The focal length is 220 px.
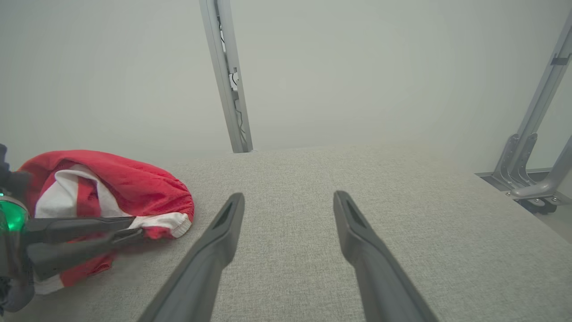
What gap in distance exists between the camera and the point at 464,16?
0.57 metres

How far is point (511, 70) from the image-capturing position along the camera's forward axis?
0.64 m

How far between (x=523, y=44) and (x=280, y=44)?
2.347ft

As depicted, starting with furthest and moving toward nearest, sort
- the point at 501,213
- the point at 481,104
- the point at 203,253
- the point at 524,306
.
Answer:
the point at 481,104 > the point at 501,213 > the point at 524,306 > the point at 203,253

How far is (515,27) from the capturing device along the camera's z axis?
577mm

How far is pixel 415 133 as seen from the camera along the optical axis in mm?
735

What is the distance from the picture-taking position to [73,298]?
187 mm

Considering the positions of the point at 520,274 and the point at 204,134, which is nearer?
the point at 520,274

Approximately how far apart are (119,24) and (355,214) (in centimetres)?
77.4

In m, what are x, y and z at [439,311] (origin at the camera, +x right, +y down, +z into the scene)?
(0.118, 0.102, 0.163)

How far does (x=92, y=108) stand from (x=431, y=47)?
1.01m

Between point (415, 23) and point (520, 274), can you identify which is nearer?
point (520, 274)

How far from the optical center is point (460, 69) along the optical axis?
2.087ft

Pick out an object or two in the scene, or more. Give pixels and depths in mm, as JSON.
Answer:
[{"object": "grey metal post", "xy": [228, 76], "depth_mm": 641}]

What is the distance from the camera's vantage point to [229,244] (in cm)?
8.2

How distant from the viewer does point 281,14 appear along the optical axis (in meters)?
0.56

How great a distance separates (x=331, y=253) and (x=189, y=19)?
2.182ft

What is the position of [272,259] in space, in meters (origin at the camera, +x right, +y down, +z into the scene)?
(-0.012, 0.077, 0.209)
